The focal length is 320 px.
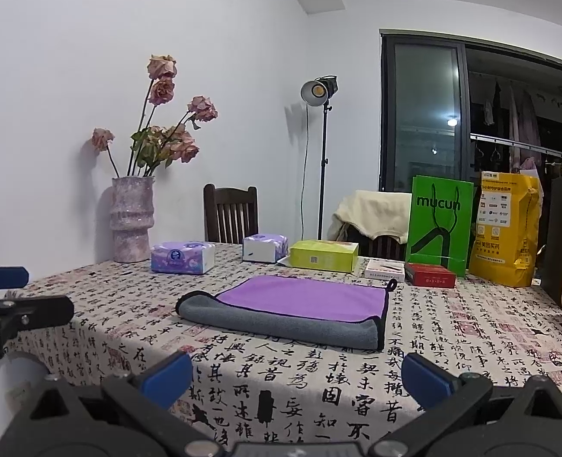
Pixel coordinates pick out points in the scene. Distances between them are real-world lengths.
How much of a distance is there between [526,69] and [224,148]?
2687mm

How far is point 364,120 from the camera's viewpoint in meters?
2.261

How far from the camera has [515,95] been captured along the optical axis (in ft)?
8.782

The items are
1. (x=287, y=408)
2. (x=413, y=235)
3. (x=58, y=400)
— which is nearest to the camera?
(x=58, y=400)

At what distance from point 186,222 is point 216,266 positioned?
490mm

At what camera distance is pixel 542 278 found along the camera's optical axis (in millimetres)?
703

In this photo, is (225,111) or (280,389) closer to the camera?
(280,389)

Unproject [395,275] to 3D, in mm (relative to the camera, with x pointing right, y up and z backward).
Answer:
(270, -105, -719)

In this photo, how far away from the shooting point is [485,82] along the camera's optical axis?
285.2cm

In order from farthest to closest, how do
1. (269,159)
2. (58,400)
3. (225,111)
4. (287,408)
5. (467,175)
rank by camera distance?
1. (467,175)
2. (269,159)
3. (225,111)
4. (287,408)
5. (58,400)

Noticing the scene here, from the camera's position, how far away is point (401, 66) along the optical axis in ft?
7.262

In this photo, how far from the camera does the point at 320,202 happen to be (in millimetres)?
2214

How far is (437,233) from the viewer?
81.6 centimetres

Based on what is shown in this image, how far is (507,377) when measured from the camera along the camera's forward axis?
0.899ft

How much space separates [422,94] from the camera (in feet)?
7.165

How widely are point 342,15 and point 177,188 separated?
214.1cm

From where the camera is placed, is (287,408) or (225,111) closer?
(287,408)

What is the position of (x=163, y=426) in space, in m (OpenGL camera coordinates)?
(-0.026, -0.042, -0.057)

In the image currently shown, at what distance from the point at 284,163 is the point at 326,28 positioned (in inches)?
51.33

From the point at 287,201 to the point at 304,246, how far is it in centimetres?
136.5

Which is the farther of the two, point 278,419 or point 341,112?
point 341,112

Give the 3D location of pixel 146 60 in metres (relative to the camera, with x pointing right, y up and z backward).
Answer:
(-0.466, 0.598, -0.939)

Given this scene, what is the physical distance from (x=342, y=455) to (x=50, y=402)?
7.7 cm
